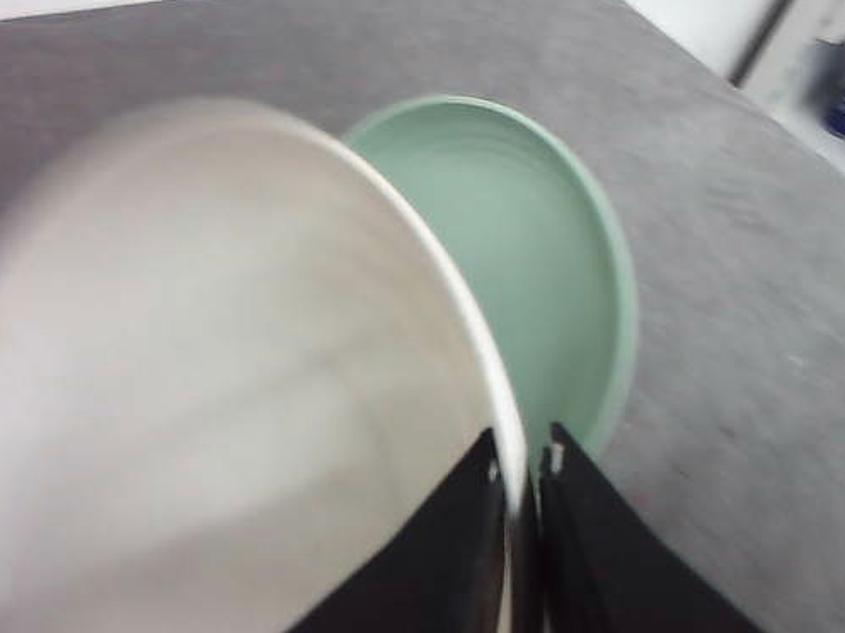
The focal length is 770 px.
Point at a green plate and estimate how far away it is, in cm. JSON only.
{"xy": [511, 203], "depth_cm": 36.1}
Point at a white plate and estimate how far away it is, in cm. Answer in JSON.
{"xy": [232, 361], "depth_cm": 18.4}
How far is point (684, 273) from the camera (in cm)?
59.9
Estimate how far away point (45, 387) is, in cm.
20.9
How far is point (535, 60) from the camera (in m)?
0.750
